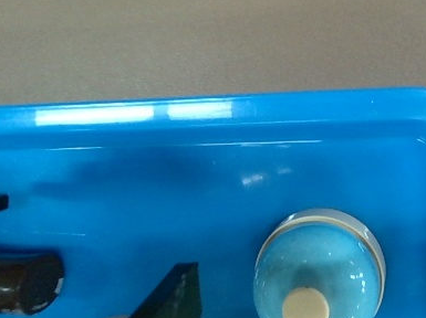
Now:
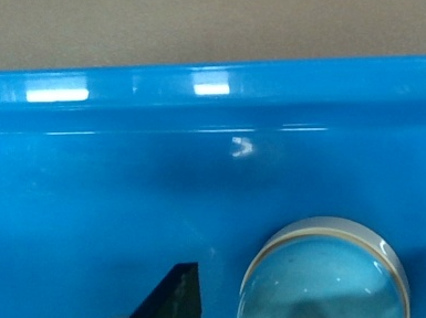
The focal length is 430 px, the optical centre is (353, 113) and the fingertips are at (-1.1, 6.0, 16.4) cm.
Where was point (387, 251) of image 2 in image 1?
[369, 235]
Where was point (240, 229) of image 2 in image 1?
[253, 219]
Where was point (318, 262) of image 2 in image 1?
[314, 241]
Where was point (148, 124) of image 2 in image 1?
[177, 139]
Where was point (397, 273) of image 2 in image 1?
[375, 251]
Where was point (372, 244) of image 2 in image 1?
[356, 229]
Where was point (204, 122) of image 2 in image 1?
[223, 138]
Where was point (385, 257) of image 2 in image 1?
[366, 239]
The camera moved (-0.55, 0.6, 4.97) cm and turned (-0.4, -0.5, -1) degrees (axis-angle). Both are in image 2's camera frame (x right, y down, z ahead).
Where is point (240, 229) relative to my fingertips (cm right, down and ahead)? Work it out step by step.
In image 1: (253, 219)
Lens distortion: small
Corrected for the turn = (253, 219) rotated by (0.4, 0.5, 1) degrees = (255, 214)
Shift in x = 255 - 240 = 15 px
Pixels from centre = 255 - 353 = -98 px
Depth = (focal length * move right - pixels from centre * move ahead) / shift = (430 * (-0.55) - (-98) * 4.97) / 15 = (-236.5 - (-487.06)) / 15 = 250.56 / 15 = 16.7 cm
Right of the camera = (x - centre x) * depth / focal length = (240 - 353) * 16.7 / 430 = -4.4 cm
Down from the camera = (y - centre y) * depth / focal length = (229 - 113) * 16.7 / 430 = 4.5 cm
From the fingertips = (right, down, depth) - fingertips = (-4.4, 4.5, 16.7) - (-1.1, 6.0, 16.4) = (-3.3, -1.5, 0.3) cm
Between the fingers? maybe
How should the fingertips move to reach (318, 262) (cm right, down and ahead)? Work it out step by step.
In image 1: (314, 241)
Lens distortion: small
Corrected for the turn = (314, 241) rotated by (0.4, 0.5, 1) degrees = (316, 237)
Shift in y = 237 - 262 = -25 px
Pixels from centre = 237 - 113 = 124 px
Depth = (focal length * move down - pixels from centre * move ahead) / shift = (430 * 0.6 - 124 * 4.97) / (-25) = (258 - 616.28) / (-25) = -358.28 / (-25) = 14.3 cm
Right of the camera = (x - centre x) * depth / focal length = (318 - 353) * 14.3 / 430 = -1.2 cm
Down from the camera = (y - centre y) * depth / focal length = (262 - 113) * 14.3 / 430 = 5.0 cm
From the fingertips = (right, down, depth) - fingertips = (-1.2, 5.0, 14.3) - (-1.1, 6.0, 16.4) = (-0.1, -1.0, -2.1) cm
Between the fingers? maybe
